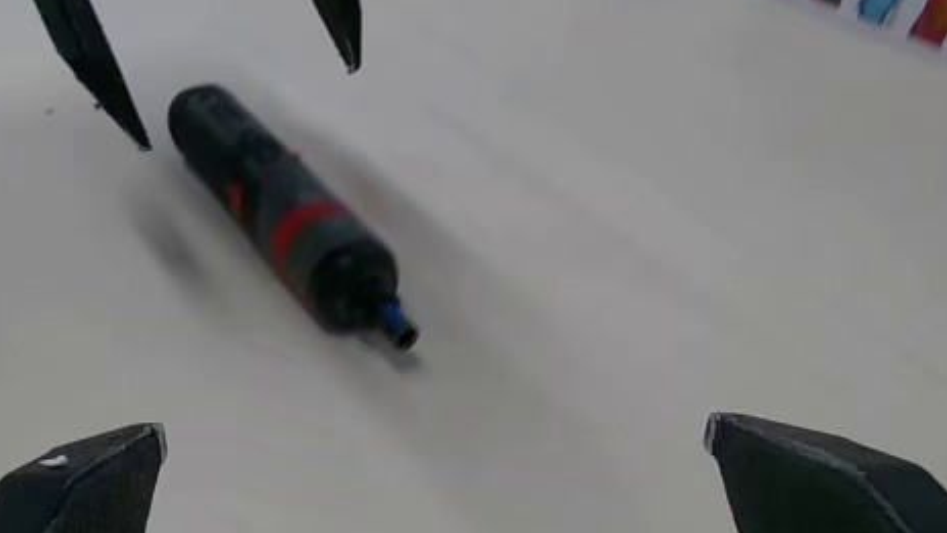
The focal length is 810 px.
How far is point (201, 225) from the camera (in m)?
0.334
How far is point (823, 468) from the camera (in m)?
0.079
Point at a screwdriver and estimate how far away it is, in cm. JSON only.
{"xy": [319, 250], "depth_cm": 27.3}
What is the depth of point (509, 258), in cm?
32.3
